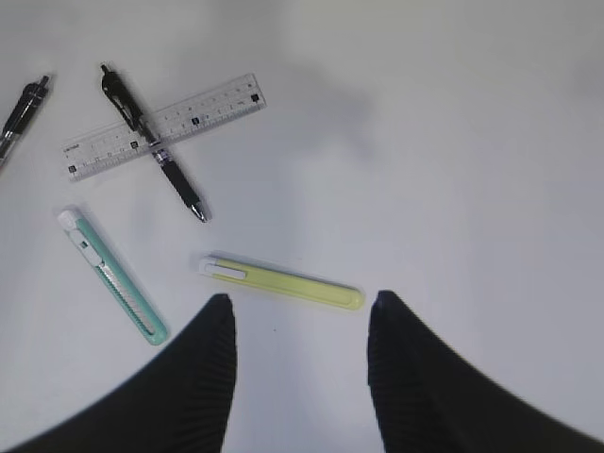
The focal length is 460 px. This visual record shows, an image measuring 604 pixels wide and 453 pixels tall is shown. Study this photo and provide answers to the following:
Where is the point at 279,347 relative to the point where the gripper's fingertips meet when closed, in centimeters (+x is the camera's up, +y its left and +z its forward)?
(-8.4, 1.8, 24.2)

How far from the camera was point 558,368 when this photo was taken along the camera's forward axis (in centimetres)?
34.8

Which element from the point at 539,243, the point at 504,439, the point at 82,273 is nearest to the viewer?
the point at 504,439

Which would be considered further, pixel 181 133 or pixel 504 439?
pixel 181 133

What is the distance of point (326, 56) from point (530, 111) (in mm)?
159

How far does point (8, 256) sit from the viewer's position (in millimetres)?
380

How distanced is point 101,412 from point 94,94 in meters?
0.356

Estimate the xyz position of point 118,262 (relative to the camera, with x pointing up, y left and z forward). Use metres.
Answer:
(-0.043, 0.148, 0.372)

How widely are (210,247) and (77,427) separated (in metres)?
0.306

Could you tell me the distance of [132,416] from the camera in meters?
0.067

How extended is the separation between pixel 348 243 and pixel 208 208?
0.114m

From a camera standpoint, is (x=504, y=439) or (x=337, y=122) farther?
(x=337, y=122)

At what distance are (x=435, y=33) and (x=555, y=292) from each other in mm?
214

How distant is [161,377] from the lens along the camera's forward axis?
0.079 meters

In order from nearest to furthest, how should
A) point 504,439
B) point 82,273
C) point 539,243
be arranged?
1. point 504,439
2. point 539,243
3. point 82,273

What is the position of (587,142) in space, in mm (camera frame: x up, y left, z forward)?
(49, -210, 345)

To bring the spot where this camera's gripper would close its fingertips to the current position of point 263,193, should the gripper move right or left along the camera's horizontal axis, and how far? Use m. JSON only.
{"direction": "left", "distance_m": 0.030}

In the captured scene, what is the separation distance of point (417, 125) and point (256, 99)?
12.6 centimetres

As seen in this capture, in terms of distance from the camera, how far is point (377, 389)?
0.356ft

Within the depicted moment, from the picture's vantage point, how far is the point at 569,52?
346 mm

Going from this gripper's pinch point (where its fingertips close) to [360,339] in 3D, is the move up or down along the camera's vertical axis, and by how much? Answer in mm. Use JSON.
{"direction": "down", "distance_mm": 76}

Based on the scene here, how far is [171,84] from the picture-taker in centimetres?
36.9

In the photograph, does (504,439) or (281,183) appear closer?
(504,439)

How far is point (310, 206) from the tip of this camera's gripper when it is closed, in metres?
0.241

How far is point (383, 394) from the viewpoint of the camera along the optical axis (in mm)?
103

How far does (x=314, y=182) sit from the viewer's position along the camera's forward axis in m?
0.361

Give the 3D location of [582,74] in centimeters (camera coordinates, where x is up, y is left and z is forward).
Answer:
(9.9, -20.6, 34.5)
